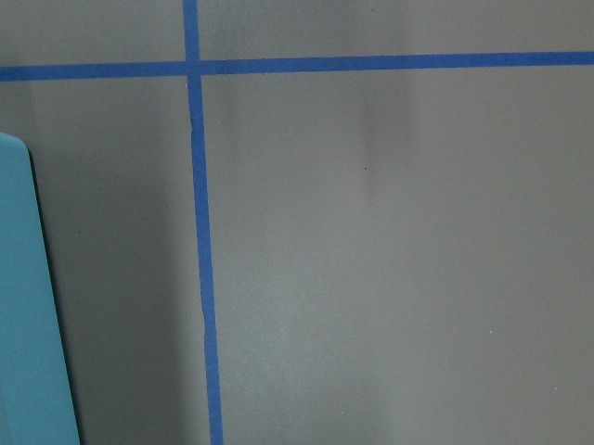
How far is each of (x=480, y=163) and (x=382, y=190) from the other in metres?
0.08

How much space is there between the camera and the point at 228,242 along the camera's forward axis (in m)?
0.33

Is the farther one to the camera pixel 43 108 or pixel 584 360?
pixel 584 360

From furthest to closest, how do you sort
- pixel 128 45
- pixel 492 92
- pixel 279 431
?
pixel 279 431
pixel 492 92
pixel 128 45

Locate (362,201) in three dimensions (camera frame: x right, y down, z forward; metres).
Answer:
(0.051, -0.015, 0.336)

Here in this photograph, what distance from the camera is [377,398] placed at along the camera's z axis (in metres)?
0.36

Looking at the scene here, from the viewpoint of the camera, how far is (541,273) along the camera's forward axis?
352 millimetres

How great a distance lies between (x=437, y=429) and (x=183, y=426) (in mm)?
213

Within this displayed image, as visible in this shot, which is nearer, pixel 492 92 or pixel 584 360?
pixel 492 92

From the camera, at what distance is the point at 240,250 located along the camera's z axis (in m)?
0.34

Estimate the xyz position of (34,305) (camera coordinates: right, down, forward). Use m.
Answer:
(-0.182, 0.059, 0.296)

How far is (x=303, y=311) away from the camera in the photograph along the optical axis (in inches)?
13.54

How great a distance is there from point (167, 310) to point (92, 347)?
66mm

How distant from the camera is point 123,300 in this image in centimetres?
33.4

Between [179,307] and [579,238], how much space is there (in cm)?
32.9

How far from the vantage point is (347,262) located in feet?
1.12

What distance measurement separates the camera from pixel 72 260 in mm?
328

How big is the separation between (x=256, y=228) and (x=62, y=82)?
0.18 metres

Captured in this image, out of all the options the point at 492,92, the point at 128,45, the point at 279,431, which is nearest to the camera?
the point at 128,45

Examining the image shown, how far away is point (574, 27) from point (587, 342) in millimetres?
258

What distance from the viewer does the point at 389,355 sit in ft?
1.16

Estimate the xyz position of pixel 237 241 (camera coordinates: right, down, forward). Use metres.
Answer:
(-0.047, 0.016, 0.334)
